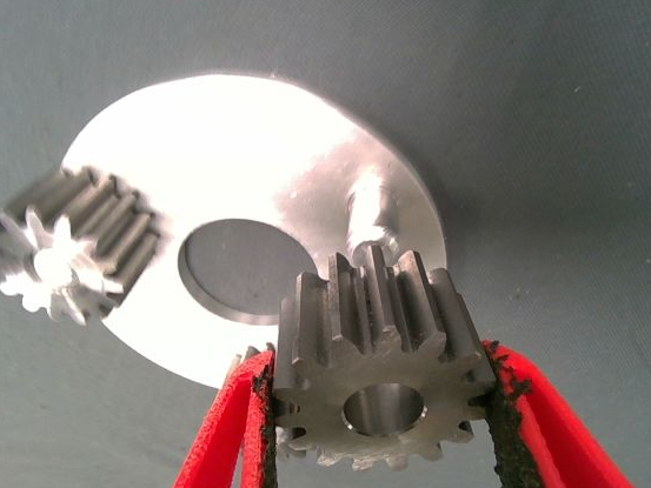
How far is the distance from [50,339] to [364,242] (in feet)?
0.525

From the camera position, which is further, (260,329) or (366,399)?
(260,329)

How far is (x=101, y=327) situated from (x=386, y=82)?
154 millimetres

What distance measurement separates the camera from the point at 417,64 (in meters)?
0.120

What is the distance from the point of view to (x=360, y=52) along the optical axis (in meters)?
0.119

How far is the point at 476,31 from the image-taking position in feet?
0.373

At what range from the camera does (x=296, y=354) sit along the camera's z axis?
0.250ft

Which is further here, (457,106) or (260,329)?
(260,329)

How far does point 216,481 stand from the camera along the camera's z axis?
7.0 centimetres

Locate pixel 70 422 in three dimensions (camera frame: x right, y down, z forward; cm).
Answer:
(-13.1, 9.2, 23.6)

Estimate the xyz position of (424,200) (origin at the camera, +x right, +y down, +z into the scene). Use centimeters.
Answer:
(3.0, -1.3, 13.6)

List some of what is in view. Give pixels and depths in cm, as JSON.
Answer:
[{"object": "smaller gear", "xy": [376, 376], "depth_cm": 7.9}, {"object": "pin", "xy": [371, 208], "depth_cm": 13.1}]

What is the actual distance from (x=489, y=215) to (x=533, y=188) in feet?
0.051

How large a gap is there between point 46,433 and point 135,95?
20.5cm

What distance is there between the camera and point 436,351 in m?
0.075

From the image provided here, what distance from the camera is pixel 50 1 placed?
4.74 inches

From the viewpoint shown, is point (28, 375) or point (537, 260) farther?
point (28, 375)

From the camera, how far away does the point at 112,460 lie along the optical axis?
0.252 metres
